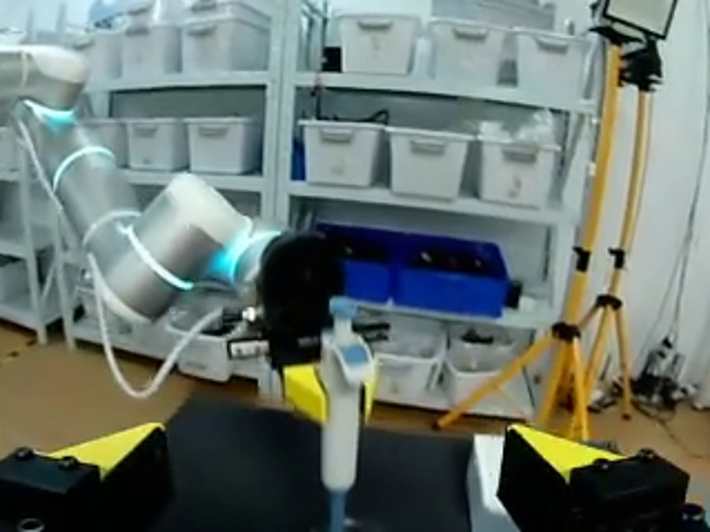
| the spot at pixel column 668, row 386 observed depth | 84 in |
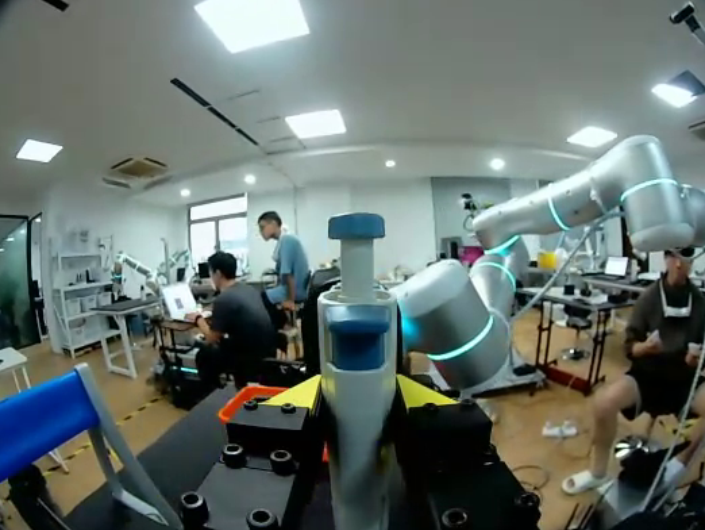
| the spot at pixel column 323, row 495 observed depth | 14 in |
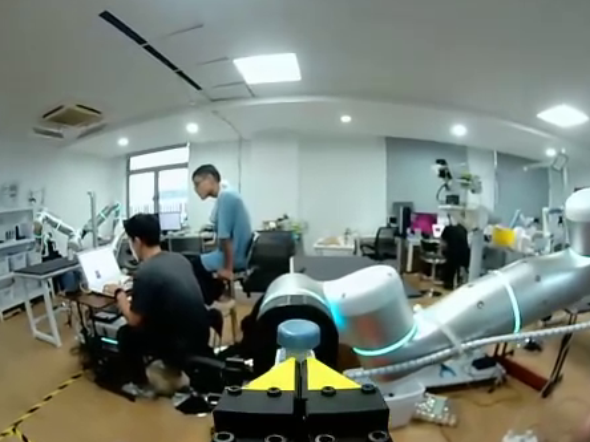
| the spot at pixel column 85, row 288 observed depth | 56 in |
